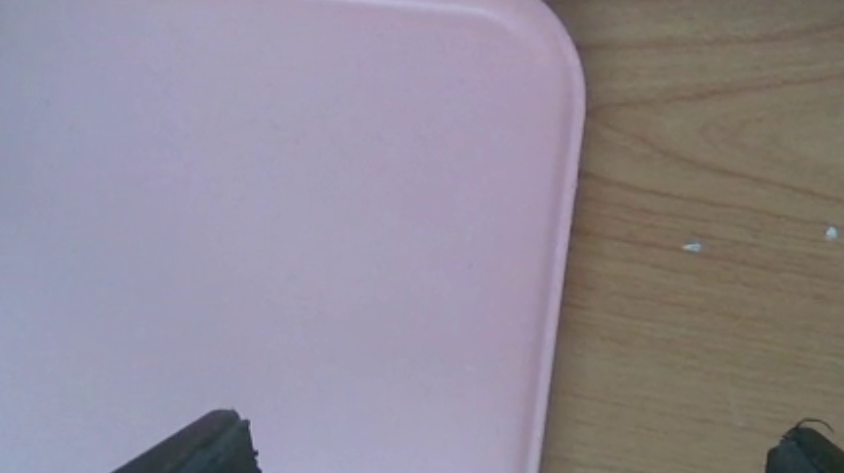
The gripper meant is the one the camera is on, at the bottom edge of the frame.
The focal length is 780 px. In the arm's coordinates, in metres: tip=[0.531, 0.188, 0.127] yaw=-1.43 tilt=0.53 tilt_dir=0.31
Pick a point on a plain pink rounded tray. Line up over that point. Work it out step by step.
Plain pink rounded tray: pixel (194, 178)
Going straight down, the gripper lands at: (557, 355)
Error right in the picture ≈ -0.102 m
Error up in the picture ≈ 0.046 m
Picture right, in the arm's axes = (cos(yaw), sin(yaw)) = (cos(-1.43), sin(-1.43)) = (0.140, -0.990)
Picture up, in the arm's axes = (-sin(yaw), cos(yaw)) = (0.990, 0.140)
Move = error right × picture right + error up × picture up = -0.102 × (0.140, -0.990) + 0.046 × (0.990, 0.140) = (0.031, 0.107) m
Goal = tip + move = (0.531, 0.188) + (0.031, 0.107) = (0.562, 0.295) m
Distance to move = √(0.031² + 0.107²) = 0.111 m
Lined up before the move (within 0.02 m)? 0.111 ≥ 0.02, so no
